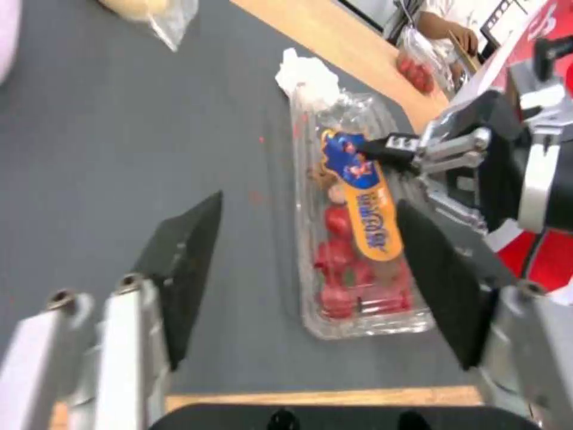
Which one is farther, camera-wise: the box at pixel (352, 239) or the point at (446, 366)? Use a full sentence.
For the box at pixel (352, 239) versus the point at (446, 366), the deeper object is the point at (446, 366).
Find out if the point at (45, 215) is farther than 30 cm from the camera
no
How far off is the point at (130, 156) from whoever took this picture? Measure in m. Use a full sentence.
In this image, the depth of the point at (130, 156) is roughly 0.214 m.
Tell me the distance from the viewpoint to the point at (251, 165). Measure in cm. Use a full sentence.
Measured from the camera, the point at (251, 165) is 27.4 cm away.
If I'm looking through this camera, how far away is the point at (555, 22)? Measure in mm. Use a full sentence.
The camera is separated from the point at (555, 22) by 306 mm.
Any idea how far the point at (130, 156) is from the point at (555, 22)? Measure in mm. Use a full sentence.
The real-world distance between the point at (130, 156) and the point at (555, 22) is approximately 428 mm.
